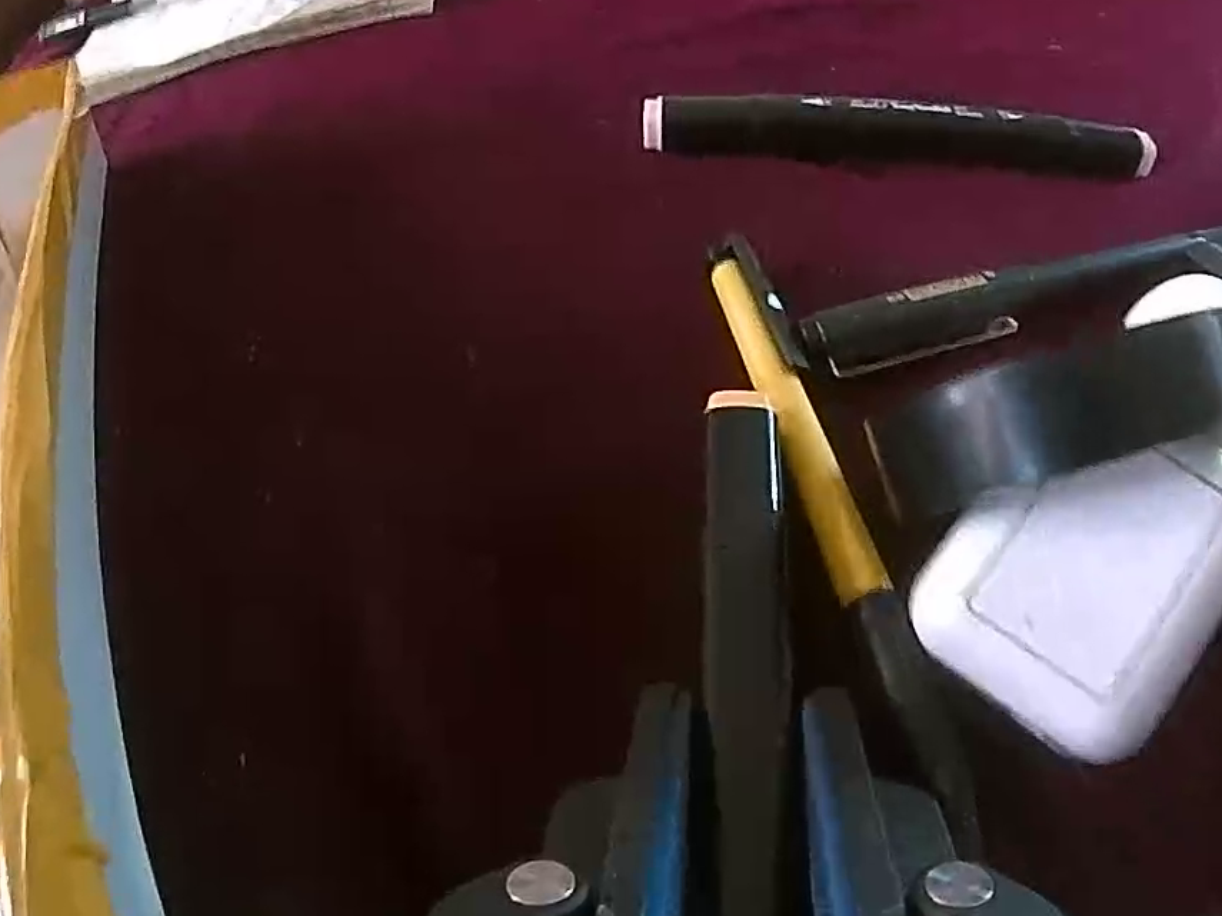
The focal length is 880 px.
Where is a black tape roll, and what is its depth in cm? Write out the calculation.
Position in the image: (1039, 417)
Opposite edges: (1043, 355), (1080, 469)
Apparent size = √((1080 - 1043)² + (469 - 355)²) = 120 px
True size ≈ 1.6 cm
Distance = focal length · true size / apparent size = 880 · 1.6 / 120 = 11.7 cm
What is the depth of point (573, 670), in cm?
13.4
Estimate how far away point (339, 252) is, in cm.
19.9
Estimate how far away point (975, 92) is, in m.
0.25
